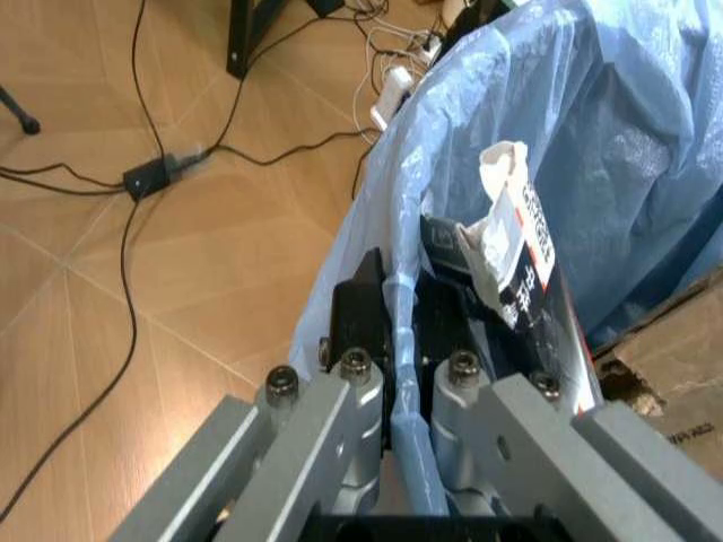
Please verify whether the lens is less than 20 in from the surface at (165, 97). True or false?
false
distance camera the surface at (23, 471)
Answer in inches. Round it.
25 in
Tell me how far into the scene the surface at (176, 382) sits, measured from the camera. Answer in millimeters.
766 mm
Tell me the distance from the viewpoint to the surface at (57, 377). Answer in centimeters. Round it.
69 cm
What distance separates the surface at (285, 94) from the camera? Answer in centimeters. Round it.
121 cm
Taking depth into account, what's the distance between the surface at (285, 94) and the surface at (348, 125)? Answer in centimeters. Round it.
22 cm
